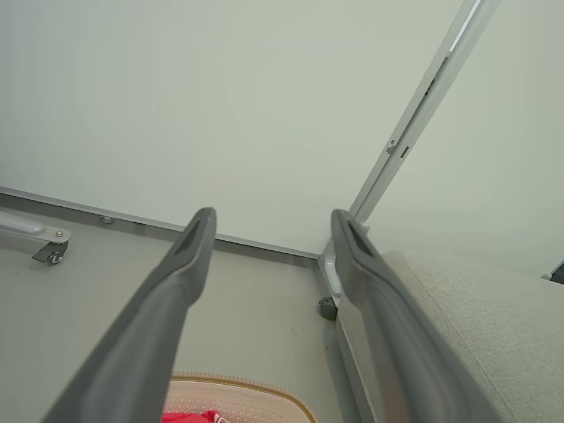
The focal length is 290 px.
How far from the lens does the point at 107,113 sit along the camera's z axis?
0.616 m

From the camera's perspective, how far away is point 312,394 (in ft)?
2.091

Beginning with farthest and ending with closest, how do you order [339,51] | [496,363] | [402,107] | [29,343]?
1. [402,107]
2. [339,51]
3. [29,343]
4. [496,363]

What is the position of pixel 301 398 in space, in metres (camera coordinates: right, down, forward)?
(0.041, 0.397, 0.620)

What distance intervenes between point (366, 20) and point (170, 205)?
647 mm

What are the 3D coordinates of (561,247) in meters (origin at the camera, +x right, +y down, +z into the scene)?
(1.112, 0.142, 1.159)

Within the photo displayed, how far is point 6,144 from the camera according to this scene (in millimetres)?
608

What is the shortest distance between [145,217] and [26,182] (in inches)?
11.74

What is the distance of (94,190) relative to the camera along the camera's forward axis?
705 mm

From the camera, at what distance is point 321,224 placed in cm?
88.7

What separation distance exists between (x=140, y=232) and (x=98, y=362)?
2.868 feet

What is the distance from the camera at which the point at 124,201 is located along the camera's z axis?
738 millimetres

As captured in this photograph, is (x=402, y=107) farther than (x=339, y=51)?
Yes

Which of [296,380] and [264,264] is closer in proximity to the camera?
[296,380]

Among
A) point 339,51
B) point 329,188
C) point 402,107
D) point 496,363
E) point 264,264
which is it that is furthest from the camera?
point 264,264

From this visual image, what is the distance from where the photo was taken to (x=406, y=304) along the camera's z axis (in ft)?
0.230

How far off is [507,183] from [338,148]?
59.3cm

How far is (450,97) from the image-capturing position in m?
0.743

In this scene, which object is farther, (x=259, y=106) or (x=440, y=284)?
(x=259, y=106)

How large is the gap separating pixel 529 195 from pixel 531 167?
0.113m

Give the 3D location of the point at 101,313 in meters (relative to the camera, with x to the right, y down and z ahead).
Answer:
(-0.387, 0.220, 0.596)

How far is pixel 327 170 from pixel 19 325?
0.765 metres

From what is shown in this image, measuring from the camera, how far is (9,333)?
491 millimetres
